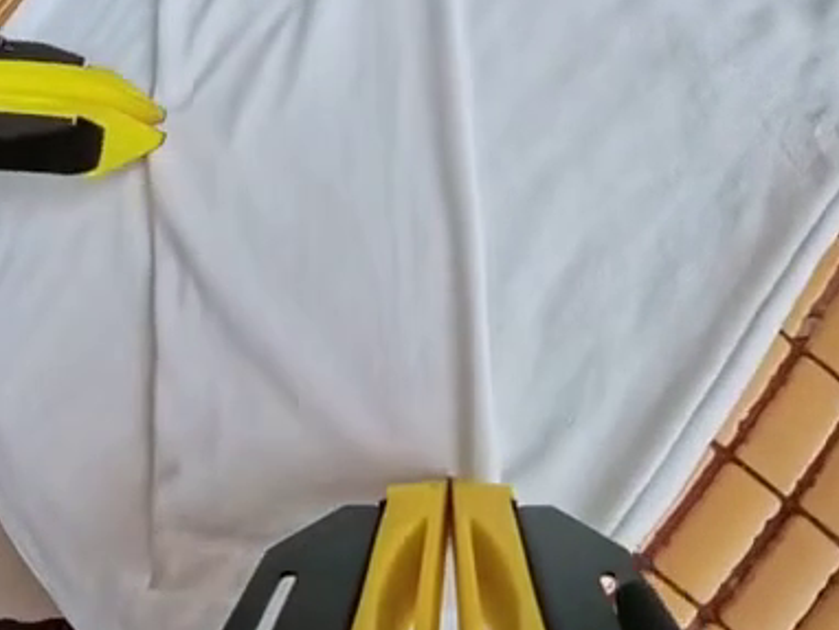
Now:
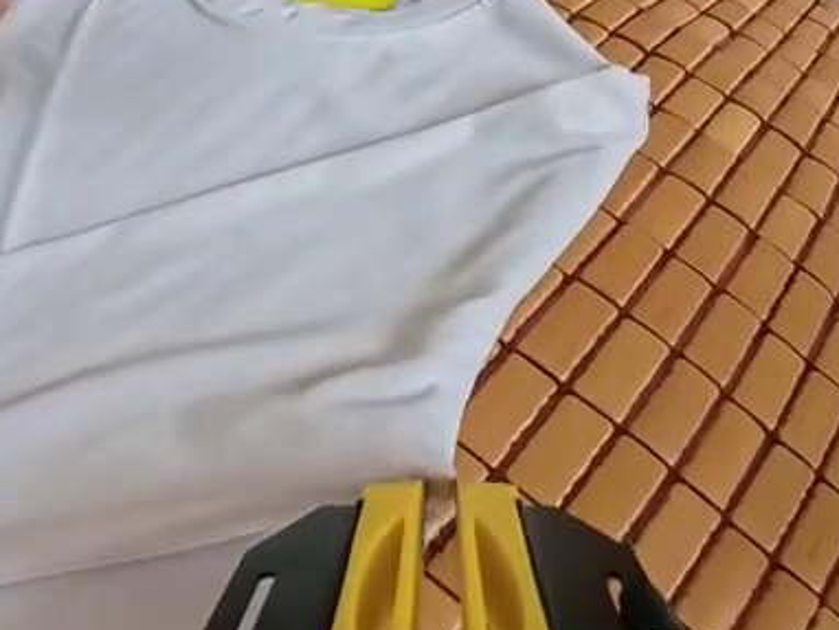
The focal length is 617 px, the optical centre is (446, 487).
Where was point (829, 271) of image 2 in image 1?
out of view
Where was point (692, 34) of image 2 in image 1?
out of view
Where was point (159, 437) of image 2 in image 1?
[687, 14]
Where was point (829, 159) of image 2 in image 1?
out of view
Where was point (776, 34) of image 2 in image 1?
out of view
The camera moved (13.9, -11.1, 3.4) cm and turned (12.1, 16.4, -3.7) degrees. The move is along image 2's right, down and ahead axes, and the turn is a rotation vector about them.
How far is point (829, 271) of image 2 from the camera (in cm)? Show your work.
Match in image 1: out of view, so can't triangulate
Depth ≈ 23.8 cm
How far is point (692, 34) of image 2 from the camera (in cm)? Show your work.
Match in image 1: out of view, so can't triangulate
Depth ≈ 28.2 cm
